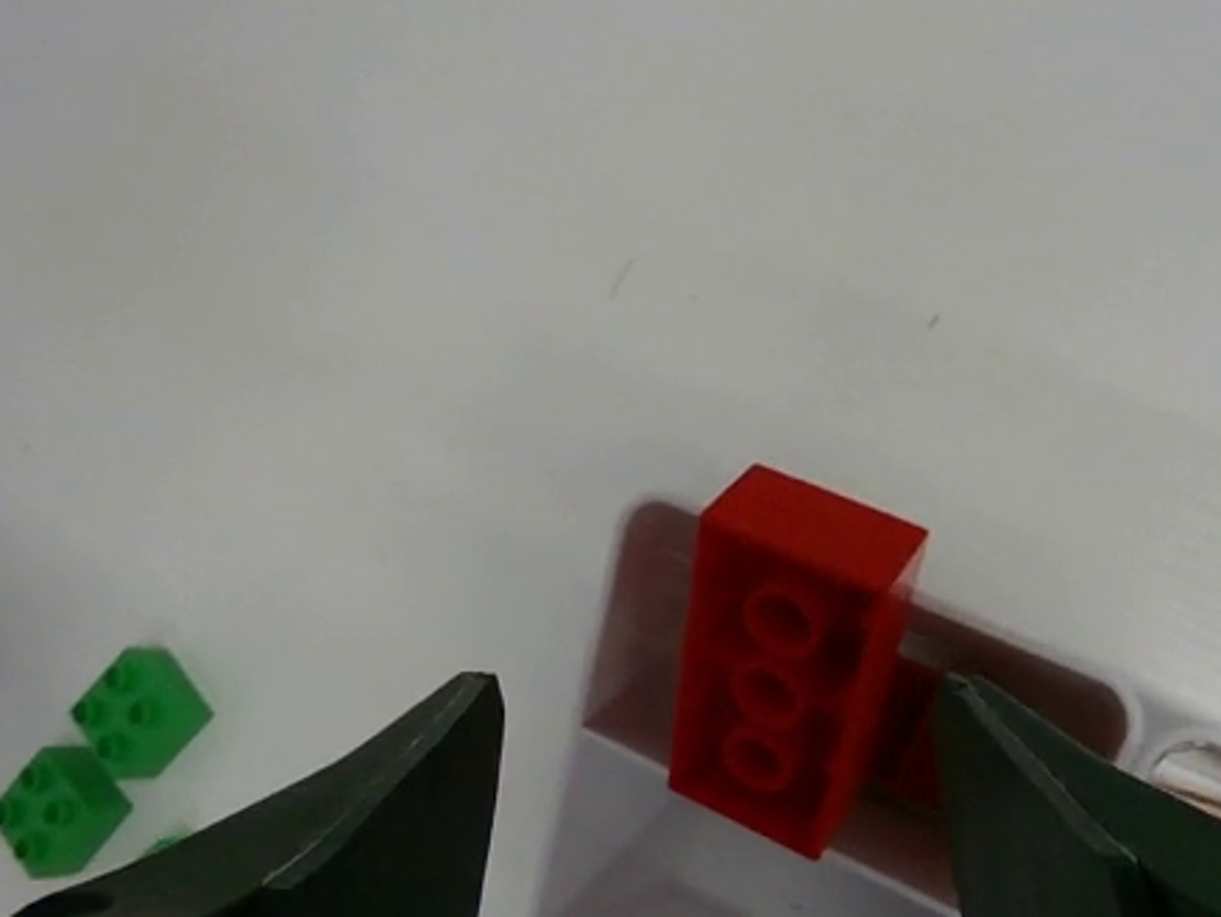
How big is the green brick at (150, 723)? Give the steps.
True span ≈ 3.5 cm
Endpoints: (103, 675), (177, 750)
Span in pixels = √((177 - 103)² + (750 - 675)²) = 105 px
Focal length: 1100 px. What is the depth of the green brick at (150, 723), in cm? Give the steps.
Depth = focal length × true span / span in pixels = 1100 × 3.5 / 105 = 36.7 cm
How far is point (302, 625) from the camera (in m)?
0.369
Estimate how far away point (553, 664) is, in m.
0.341
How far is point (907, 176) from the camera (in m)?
0.337
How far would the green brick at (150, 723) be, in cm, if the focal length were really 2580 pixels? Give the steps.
Depth = focal length × true span / span in pixels = 2580 × 3.5 / 105 = 86.0 cm
